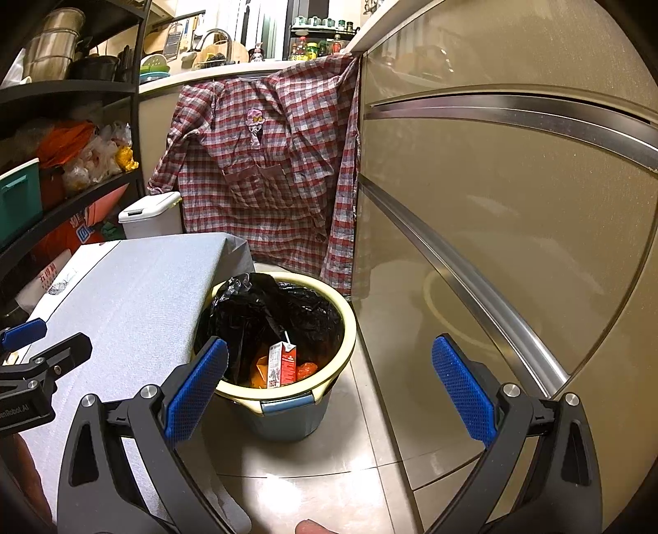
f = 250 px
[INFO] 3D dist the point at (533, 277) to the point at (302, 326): 16.9 in
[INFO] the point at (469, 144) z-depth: 7.9 in
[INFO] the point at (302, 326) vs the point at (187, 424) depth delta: 17.3 in
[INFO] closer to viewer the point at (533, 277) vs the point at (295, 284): the point at (533, 277)
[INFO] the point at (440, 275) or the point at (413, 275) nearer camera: the point at (440, 275)
